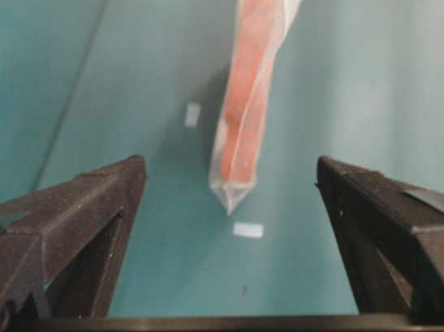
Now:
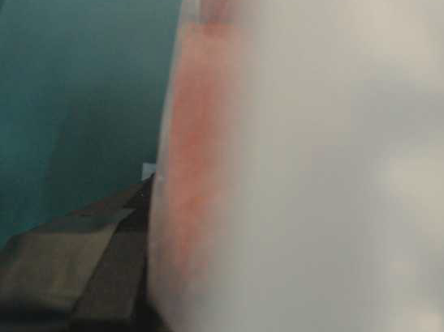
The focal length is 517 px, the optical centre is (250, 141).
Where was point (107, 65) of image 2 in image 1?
[186, 71]
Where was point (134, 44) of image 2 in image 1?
[200, 62]
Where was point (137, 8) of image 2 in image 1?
[203, 44]
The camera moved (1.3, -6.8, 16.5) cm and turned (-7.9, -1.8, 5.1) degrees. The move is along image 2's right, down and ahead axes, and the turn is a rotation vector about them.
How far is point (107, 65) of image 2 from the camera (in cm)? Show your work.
Same point in image 1: (186, 71)
Lens distortion: small
With the camera's turn undone = (186, 71) rotated by (7.9, 1.8, -5.1) degrees = (192, 3)
Parallax in x = 192 - 107 = 85 px
Pixels from centre = 192 - 250 = -58 px
Depth = (focal length * move right - pixels from centre * move ahead) / parallax = (517 * 1.3 - (-58) * 16.5) / 85 = (672.1 - (-957)) / 85 = 1629.1 / 85 = 19.2 cm
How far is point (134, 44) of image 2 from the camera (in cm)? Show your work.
Same point in image 1: (200, 62)
Lens distortion: small
With the camera's turn undone = (200, 62) rotated by (7.9, 1.8, -5.1) degrees = (205, -8)
Parallax in x = 205 - 134 = 71 px
Pixels from centre = 205 - 250 = -45 px
Depth = (focal length * move right - pixels from centre * move ahead) / parallax = (517 * 1.3 - (-45) * 16.5) / 71 = (672.1 - (-742.5)) / 71 = 1414.6 / 71 = 19.9 cm
